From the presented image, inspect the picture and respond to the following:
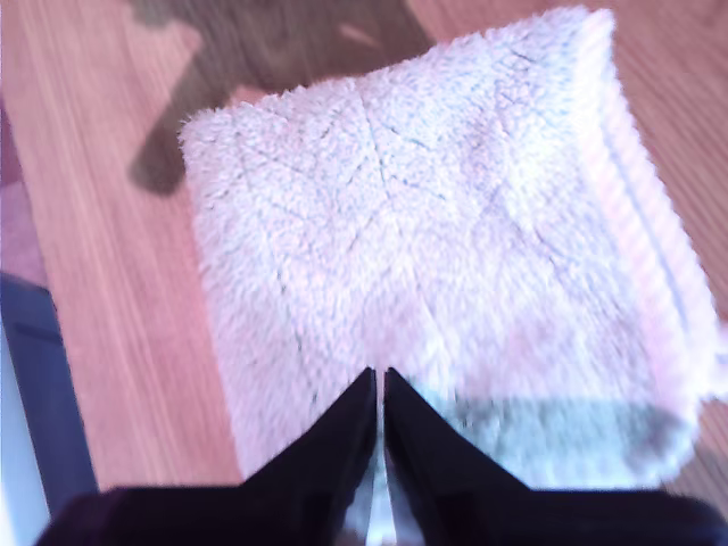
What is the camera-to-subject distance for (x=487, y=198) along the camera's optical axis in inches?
6.50

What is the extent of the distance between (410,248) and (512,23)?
0.10 m

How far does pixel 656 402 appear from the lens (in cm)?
14.6

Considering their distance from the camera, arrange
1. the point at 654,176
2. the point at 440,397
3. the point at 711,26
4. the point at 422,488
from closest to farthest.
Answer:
the point at 422,488
the point at 440,397
the point at 654,176
the point at 711,26

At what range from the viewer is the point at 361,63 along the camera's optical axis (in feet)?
0.66

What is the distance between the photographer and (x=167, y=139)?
0.654 ft

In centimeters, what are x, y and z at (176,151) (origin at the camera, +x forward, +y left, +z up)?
(19.8, 7.4, 4.7)

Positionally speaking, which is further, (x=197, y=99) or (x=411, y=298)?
(x=197, y=99)

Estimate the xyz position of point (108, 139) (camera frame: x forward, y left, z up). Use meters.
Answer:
(0.201, 0.102, 0.053)

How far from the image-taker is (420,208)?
167mm

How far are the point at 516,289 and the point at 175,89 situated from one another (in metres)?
0.15

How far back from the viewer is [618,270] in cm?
15.7

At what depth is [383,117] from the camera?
6.94 inches

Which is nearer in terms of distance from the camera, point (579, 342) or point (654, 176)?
point (579, 342)

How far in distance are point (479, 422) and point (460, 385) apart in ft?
0.04

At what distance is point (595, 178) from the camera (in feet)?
0.54

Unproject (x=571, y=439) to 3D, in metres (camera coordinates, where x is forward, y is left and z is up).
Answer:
(0.143, -0.055, -0.045)

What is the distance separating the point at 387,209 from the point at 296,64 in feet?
0.26

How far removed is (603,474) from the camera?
0.14 meters

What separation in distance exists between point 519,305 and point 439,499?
0.09 meters

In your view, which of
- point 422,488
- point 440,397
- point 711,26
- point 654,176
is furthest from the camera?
point 711,26

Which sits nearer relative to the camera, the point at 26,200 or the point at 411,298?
the point at 411,298

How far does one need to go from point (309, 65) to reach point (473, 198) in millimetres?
89
